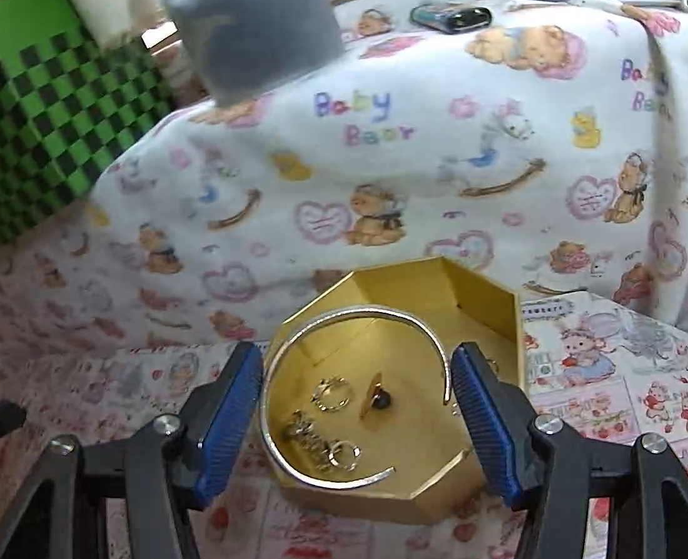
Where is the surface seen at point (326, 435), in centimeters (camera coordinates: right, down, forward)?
(-0.9, 7.7, 17.7)

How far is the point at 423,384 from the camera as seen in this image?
0.181 m

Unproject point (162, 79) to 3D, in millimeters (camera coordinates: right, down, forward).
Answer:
(-141, -150, 240)

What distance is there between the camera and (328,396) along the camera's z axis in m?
0.198

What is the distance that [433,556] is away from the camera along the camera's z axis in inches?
4.63

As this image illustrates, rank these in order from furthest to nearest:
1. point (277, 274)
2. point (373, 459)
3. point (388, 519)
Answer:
point (277, 274) → point (373, 459) → point (388, 519)

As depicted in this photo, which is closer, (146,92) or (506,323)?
(506,323)

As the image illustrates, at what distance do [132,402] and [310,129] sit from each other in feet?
0.762

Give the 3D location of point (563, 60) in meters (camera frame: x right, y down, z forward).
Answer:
(0.084, -0.083, 0.112)

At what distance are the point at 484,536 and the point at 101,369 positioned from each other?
1.039 feet

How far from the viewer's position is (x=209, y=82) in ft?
0.544

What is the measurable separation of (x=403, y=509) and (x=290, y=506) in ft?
0.221

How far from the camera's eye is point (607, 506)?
4.16 inches

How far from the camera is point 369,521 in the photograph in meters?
0.140

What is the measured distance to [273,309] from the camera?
233mm

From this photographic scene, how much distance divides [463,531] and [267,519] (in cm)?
9.0

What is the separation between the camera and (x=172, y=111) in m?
0.252

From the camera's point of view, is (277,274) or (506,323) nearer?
(506,323)

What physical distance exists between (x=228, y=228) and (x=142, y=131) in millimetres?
106

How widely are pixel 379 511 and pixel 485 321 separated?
108 millimetres

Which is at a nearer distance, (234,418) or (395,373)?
(234,418)

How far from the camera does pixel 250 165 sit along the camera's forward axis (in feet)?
0.551

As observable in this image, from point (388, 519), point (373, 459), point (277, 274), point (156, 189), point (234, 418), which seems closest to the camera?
point (234, 418)
